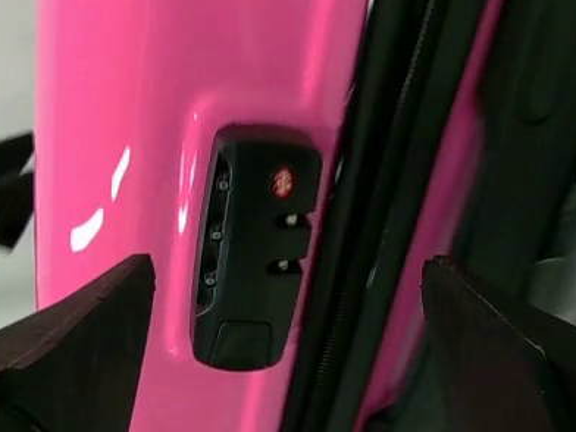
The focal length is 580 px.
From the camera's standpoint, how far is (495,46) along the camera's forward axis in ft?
0.538

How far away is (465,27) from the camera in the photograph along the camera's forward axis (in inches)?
6.26

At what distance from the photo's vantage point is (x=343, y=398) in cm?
21.4

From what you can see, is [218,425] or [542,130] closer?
[542,130]

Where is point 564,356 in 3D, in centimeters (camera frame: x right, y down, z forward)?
(3.8, 1.9, 8.1)

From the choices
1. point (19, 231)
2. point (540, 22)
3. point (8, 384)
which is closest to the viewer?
point (8, 384)

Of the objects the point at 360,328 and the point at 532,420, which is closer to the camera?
the point at 532,420

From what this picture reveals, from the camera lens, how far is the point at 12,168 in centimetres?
61.5

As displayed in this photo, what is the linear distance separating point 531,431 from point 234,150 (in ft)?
0.339

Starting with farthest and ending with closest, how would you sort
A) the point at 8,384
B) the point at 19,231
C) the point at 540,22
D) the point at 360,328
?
the point at 19,231 > the point at 360,328 > the point at 540,22 > the point at 8,384

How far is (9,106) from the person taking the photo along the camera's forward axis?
0.718 meters

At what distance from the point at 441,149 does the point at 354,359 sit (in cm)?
8.1

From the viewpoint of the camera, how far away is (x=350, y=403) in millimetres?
216

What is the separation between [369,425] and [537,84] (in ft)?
0.455

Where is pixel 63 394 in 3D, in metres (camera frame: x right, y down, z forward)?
(-0.035, 0.028, 0.093)

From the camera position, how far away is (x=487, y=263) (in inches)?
7.60

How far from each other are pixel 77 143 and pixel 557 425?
0.452ft

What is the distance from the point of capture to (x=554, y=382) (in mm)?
76

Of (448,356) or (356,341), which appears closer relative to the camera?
(448,356)

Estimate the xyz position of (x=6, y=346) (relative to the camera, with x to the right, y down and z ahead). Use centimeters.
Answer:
(-4.2, 2.0, 8.9)

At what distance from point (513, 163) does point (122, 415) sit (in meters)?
0.131

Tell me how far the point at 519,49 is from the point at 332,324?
107mm

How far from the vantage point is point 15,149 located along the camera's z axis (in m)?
0.617
